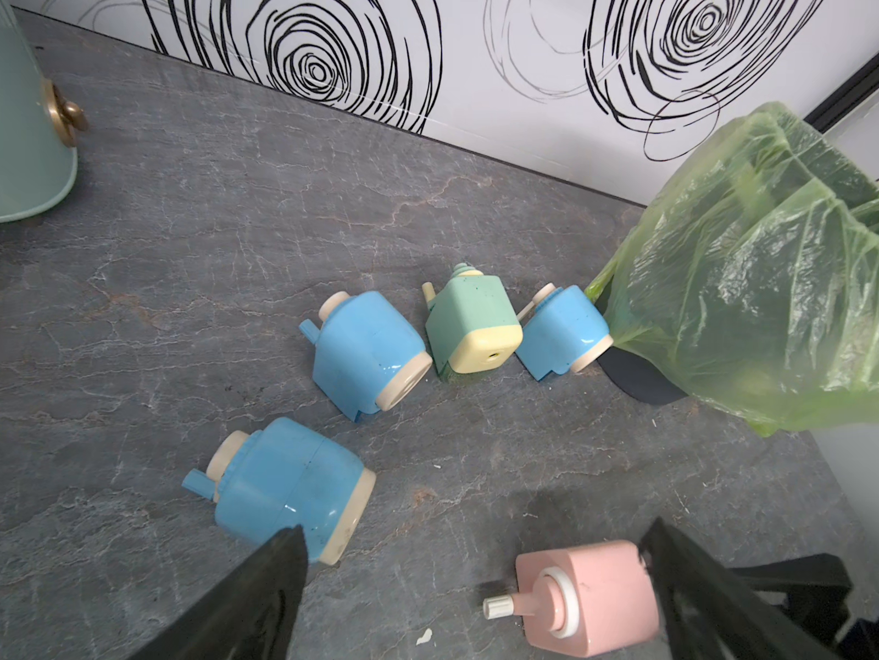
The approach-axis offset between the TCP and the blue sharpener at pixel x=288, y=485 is seven centimetres.
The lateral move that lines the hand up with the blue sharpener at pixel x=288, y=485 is nine centimetres left.
